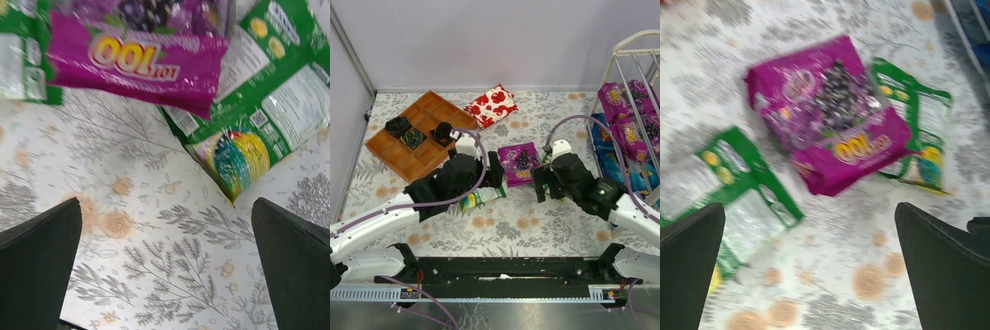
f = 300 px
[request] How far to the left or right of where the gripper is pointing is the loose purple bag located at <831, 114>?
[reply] Something like 20 mm to the right.
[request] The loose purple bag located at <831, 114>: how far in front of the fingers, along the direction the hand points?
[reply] Estimated 173 mm.
